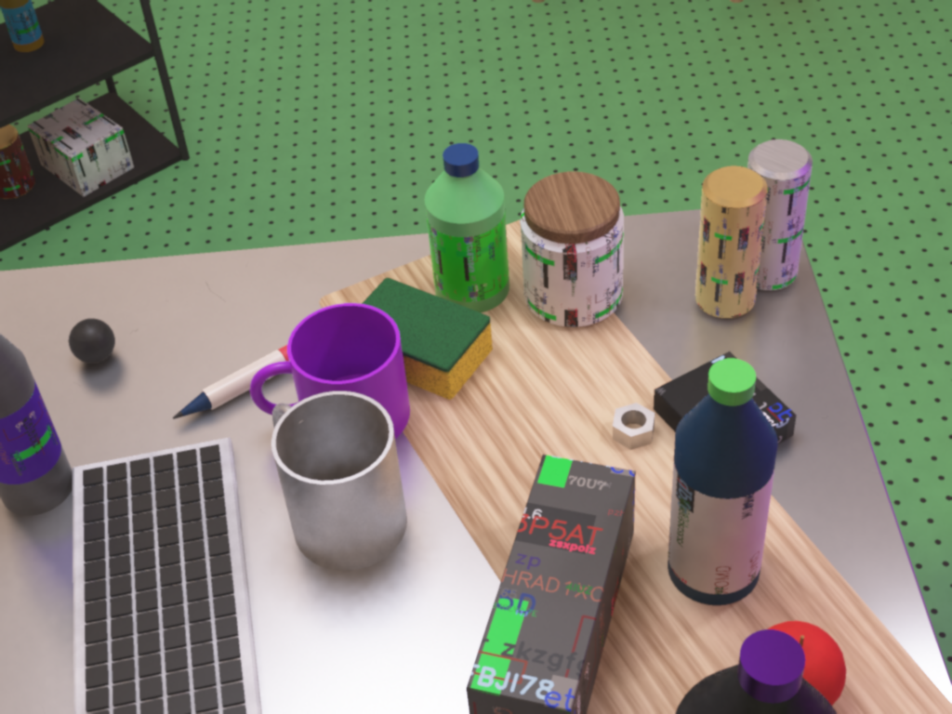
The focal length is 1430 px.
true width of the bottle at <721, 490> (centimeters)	7
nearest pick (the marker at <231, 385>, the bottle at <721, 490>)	bottle
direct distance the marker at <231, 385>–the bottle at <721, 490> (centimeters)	46
